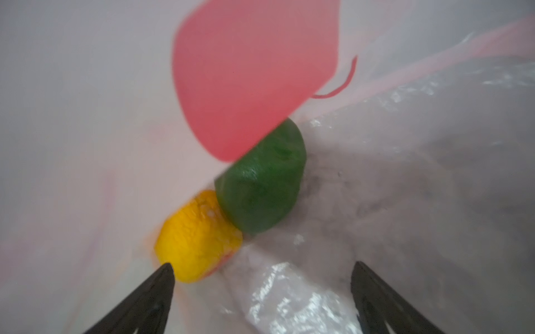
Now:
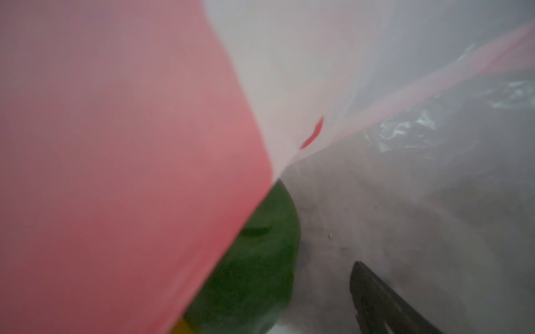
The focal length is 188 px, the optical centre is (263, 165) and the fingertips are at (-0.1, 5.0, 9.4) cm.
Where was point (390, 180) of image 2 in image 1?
[392, 133]
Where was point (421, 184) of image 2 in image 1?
[415, 136]
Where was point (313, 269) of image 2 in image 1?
[322, 195]
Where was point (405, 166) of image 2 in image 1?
[405, 123]
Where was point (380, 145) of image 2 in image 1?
[389, 107]
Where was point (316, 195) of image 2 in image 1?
[332, 142]
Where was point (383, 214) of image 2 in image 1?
[382, 158]
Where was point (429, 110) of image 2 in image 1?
[431, 82]
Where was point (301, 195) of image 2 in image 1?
[321, 141]
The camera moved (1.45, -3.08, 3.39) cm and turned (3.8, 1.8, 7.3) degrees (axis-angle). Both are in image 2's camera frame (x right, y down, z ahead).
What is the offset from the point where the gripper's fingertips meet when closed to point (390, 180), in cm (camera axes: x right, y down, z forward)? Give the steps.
Same point in image 1: (392, 133)
Lens distortion: small
Corrected for the turn = (392, 133) rotated by (-3.8, -1.8, -7.3) degrees = (378, 131)
Disparity in y = 131 − 180 = -49 px
Pixels from centre = 131 − 165 = -34 px
Depth = (focal length × move down − pixels from centre × move ahead) / disparity = (188 × (-3.08) − (-34) × 3.39) / (-49) = (-579.04 − (-115.26)) / (-49) = -463.78 / (-49) = 9.5 cm
Right of the camera = (x − centre x) × depth / focal length = (390 − 263) × 9.5 / 188 = 6.4 cm
Down from the camera = (y − centre y) × depth / focal length = (180 − 165) × 9.5 / 188 = 0.8 cm
Offset = (right, down, depth) − fingertips = (6.4, 0.8, 9.5) − (-0.1, 5.0, 9.4) = (6.5, -4.2, 0.1) cm
Between the fingers? no
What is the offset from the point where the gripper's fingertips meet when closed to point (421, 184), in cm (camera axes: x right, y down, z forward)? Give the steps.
Same point in image 1: (415, 136)
Lens distortion: small, but non-square pixels can throw off triangulation
Depth by eye ≈ 9.5 cm
Right of the camera = (x − centre x) × depth / focal length = (421 − 263) × 9.5 / 188 = 8.0 cm
Down from the camera = (y − centre y) × depth / focal length = (184 − 165) × 9.5 / 188 = 1.0 cm
Offset = (right, down, depth) − fingertips = (8.0, 1.0, 9.5) − (-0.1, 5.0, 9.4) = (8.1, -4.0, 0.1) cm
Between the fingers? no
